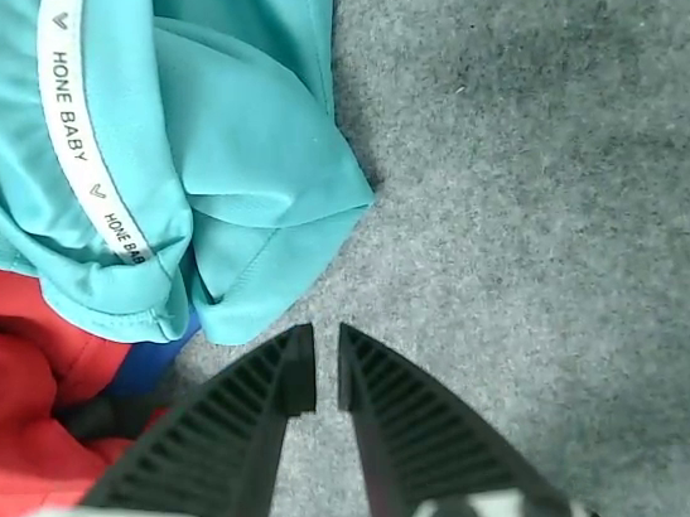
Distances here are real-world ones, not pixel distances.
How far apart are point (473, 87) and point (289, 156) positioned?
86mm

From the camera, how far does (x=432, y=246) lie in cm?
23.9

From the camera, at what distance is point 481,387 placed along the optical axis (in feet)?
0.813

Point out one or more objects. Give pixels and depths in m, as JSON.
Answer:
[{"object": "red shirt", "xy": [6, 409], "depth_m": 0.194}]

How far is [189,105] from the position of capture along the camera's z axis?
161 millimetres

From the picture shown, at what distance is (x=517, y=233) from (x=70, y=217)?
0.543ft

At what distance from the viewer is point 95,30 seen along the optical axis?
0.482 feet

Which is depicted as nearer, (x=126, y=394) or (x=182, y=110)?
(x=182, y=110)

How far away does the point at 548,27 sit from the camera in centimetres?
21.7

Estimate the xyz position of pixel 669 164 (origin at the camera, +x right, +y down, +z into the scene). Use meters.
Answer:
(0.127, -0.037, 0.222)

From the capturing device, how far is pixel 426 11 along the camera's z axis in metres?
0.220

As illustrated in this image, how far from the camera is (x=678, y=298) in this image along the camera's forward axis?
0.762ft

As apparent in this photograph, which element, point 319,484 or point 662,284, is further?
point 319,484

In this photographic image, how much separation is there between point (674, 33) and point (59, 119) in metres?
0.213

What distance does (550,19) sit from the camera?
0.710 feet

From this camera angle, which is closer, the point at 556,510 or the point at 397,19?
the point at 556,510

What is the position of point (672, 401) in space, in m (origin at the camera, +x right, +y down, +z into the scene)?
(0.137, 0.060, 0.241)

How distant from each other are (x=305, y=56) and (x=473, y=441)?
6.35 inches
